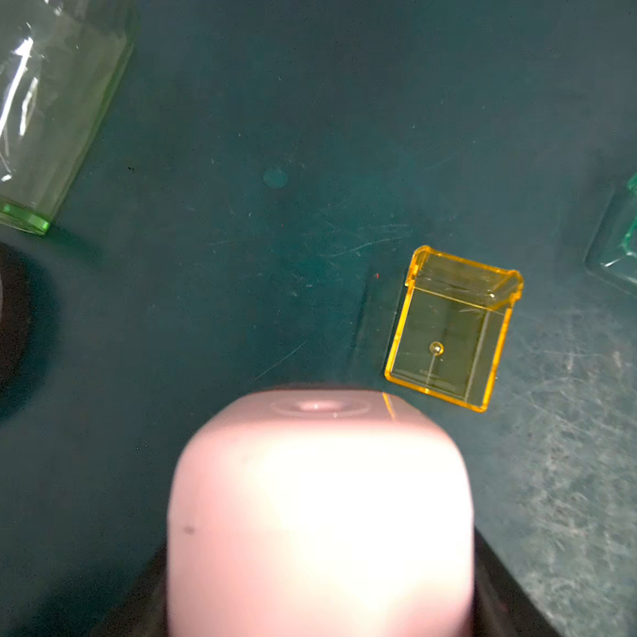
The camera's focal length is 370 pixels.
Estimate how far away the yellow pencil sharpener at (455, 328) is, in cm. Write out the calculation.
Real span ≈ 5.3 cm
Opposite edges: (400, 312), (503, 343)
Span in pixels = √((503 - 400)² + (343 - 312)²) = 108 px
Distance from the camera = focal length · real span / span in pixels = 370 · 5.3 / 108 = 18.2 cm
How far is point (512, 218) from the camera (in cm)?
19.7
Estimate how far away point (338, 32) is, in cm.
23.6
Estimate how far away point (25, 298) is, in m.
0.220
